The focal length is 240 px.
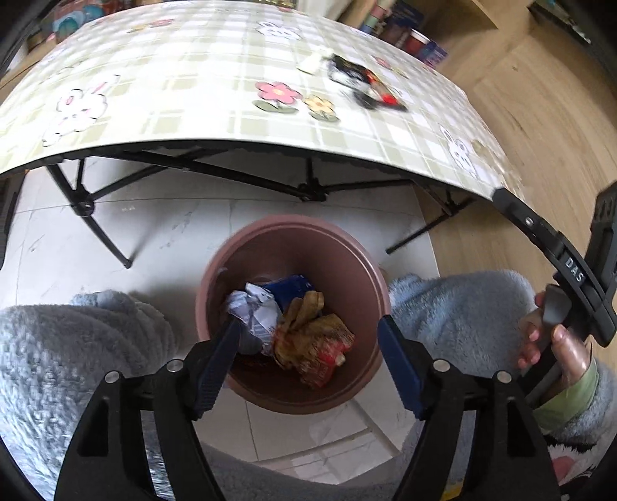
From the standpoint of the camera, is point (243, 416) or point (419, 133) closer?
point (419, 133)

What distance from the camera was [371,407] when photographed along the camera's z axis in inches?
23.92

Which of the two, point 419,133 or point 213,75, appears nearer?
point 213,75

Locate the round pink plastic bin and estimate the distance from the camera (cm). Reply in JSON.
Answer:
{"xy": [293, 320], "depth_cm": 37.7}

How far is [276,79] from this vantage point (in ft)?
0.608

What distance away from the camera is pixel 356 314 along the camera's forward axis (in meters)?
0.378

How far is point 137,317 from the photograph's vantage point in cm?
27.7

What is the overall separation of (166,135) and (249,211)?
55.6 centimetres

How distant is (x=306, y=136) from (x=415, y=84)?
1.187ft

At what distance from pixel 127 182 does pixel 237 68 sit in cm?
21.0

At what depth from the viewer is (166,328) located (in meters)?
0.386

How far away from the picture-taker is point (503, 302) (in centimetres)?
22.5

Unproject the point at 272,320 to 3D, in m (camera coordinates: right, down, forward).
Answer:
(-0.059, 0.109, 0.389)

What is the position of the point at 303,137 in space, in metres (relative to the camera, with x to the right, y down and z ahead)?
(-0.003, -0.092, 0.167)

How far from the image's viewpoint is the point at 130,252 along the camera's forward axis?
0.513 meters

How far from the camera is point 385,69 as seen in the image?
0.309 meters

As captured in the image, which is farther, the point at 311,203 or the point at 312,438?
the point at 311,203

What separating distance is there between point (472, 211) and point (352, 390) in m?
0.788
